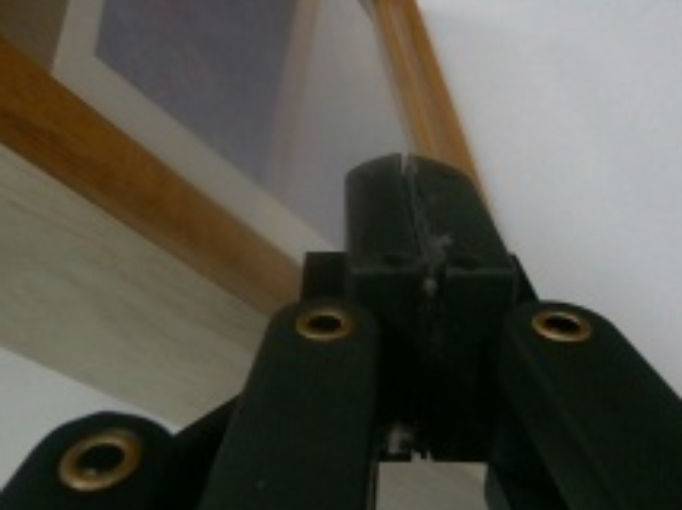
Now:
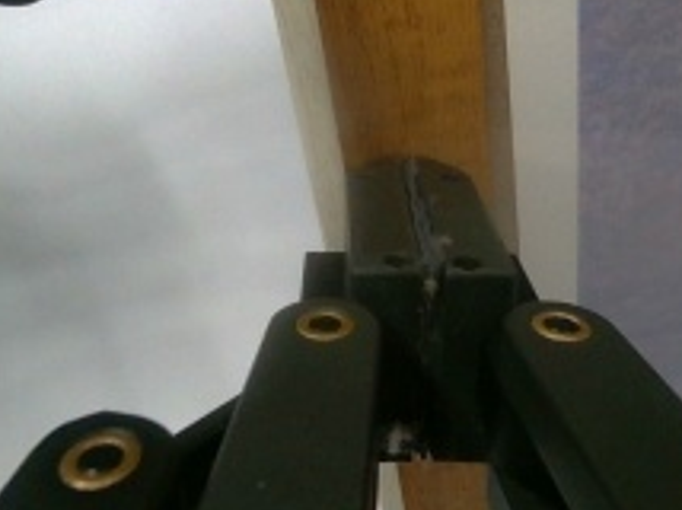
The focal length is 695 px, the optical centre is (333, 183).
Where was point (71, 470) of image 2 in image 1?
on the gripper
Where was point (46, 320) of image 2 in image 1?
out of view
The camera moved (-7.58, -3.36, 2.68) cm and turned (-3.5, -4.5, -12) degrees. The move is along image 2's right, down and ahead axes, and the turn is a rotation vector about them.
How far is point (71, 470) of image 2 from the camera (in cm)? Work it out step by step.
Same point in image 1: it moves with the camera, so can't triangulate
Depth by eye ≈ 5.5 cm
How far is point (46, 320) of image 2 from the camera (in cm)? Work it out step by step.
Same point in image 1: out of view, so can't triangulate
Depth by eye ≈ 25.9 cm
